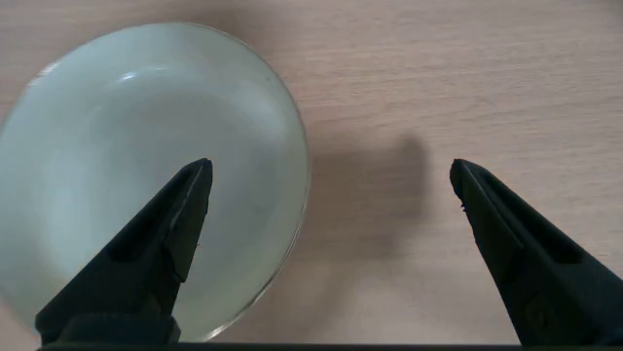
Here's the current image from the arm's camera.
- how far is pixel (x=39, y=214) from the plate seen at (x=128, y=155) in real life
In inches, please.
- 1.9 inches.
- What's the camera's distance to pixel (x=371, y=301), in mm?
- 138 millimeters.
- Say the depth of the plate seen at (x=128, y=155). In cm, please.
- 16.4 centimeters.
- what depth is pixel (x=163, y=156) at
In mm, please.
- 163 millimeters.
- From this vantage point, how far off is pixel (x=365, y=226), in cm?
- 14.7 centimeters.
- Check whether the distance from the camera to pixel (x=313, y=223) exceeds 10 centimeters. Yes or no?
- Yes.
